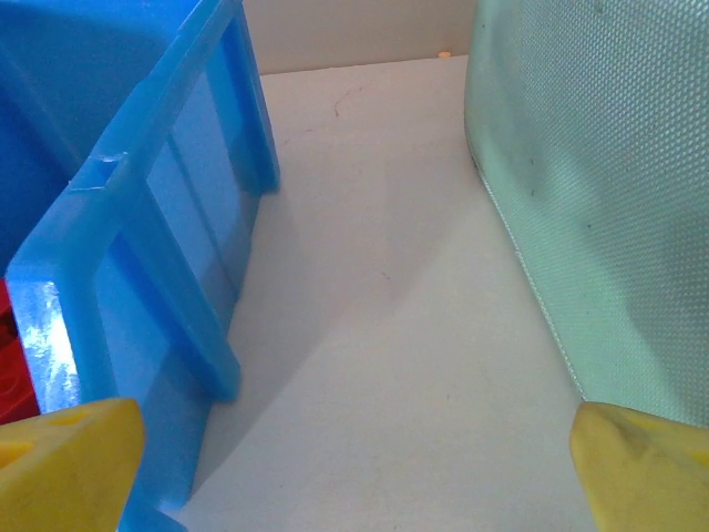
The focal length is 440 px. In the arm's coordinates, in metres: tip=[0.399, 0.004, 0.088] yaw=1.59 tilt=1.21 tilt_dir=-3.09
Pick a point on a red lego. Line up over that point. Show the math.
Red lego: pixel (18, 401)
Spot straight below the gripper: (373, 510)
Gap right in the picture ≈ -0.134 m
Gap up in the picture ≈ 0.033 m
Picture right, in the arm's axes = (cos(yaw), sin(yaw)) = (cos(1.59), sin(1.59)) = (-0.019, 1.000)
Picture up, in the arm's axes = (-sin(yaw), cos(yaw)) = (-1.000, -0.019)
Move = gap right × picture right + gap up × picture up = -0.134 × (-0.019, 1.000) + 0.033 × (-1.000, -0.019) = (-0.030, -0.135) m
Target = tip + move = (0.399, 0.004) + (-0.030, -0.135) = (0.369, -0.131) m
Distance to move = √((-0.030)² + (-0.135)²) = 0.138 m
Lined up to begin with (within 0.02 m)? 0.138 ≥ 0.02, so no
